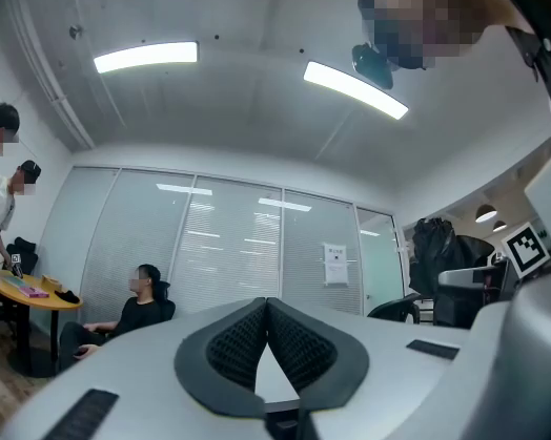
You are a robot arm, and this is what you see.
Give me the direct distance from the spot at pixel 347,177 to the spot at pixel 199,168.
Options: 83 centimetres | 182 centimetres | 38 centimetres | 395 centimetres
182 centimetres
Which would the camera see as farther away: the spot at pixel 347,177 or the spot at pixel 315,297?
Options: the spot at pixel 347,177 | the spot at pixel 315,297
the spot at pixel 347,177
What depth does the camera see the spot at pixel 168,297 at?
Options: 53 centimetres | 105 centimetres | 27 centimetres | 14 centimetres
105 centimetres
